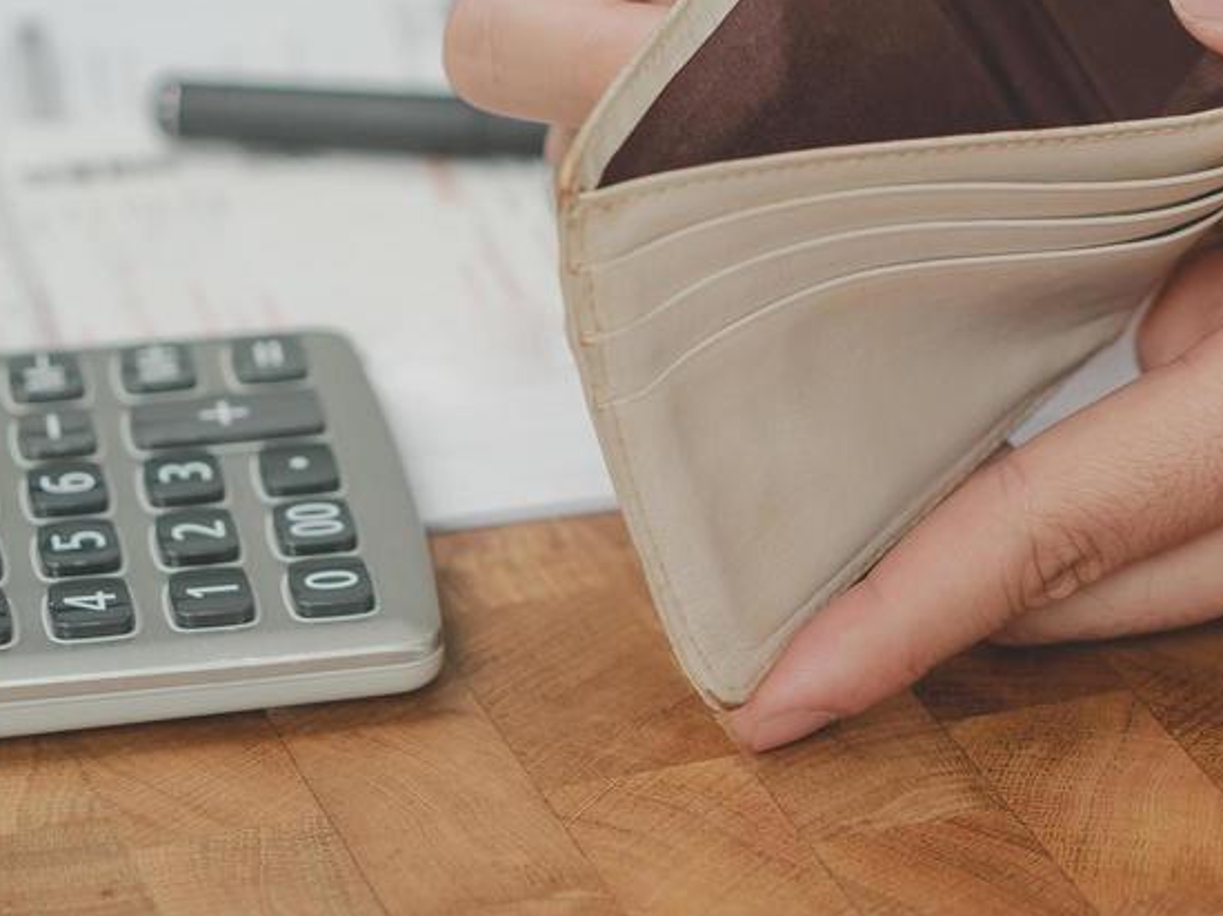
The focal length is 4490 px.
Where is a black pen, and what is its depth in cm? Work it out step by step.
Location: (334, 121)
Edges: (154, 103), (545, 136)
Size in pixels = √((545 - 154)² + (136 - 103)²) = 392 px
Actual size ≈ 8.5 cm
Distance = focal length × actual size / size in pixels = 4490 × 8.5 / 392 = 97.4 cm
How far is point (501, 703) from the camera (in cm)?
81.0
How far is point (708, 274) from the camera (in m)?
0.742
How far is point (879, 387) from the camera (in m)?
0.785
